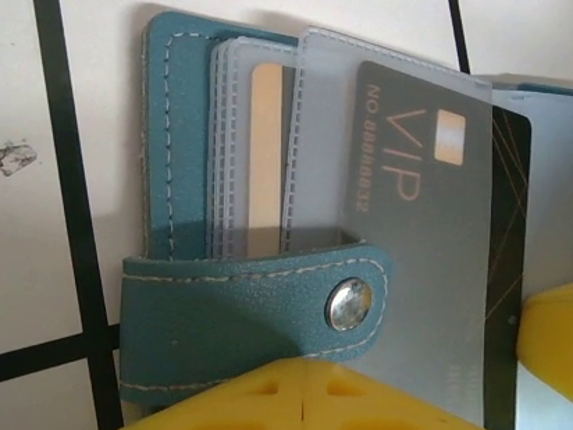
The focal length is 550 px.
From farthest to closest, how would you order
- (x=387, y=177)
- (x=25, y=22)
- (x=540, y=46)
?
(x=540, y=46), (x=387, y=177), (x=25, y=22)

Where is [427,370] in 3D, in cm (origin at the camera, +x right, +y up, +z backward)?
(2.8, -3.1, -11.1)

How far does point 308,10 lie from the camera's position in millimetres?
114

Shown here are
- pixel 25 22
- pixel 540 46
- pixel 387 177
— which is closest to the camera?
pixel 25 22

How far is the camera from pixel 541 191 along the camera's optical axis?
0.439 ft

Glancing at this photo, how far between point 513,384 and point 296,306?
0.066 meters

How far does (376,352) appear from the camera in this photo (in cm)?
10.4

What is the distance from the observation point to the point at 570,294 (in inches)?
4.73

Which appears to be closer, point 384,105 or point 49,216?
point 49,216

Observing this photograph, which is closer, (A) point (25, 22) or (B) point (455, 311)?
(A) point (25, 22)

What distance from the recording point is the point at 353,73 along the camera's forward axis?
4.10 inches

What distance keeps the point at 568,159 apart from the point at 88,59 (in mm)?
118

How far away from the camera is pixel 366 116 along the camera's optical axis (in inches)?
4.14

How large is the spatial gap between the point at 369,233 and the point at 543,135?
2.44 inches

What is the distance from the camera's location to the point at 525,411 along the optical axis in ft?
0.421

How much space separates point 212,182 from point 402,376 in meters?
0.053

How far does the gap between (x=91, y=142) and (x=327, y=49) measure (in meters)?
0.046

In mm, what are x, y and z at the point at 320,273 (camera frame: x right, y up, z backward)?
(6, -10, -92)

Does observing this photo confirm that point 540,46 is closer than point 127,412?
No

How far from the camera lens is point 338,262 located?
3.72 inches

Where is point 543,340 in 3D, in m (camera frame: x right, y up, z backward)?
(0.057, -0.028, -0.122)

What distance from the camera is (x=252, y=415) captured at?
0.240 ft
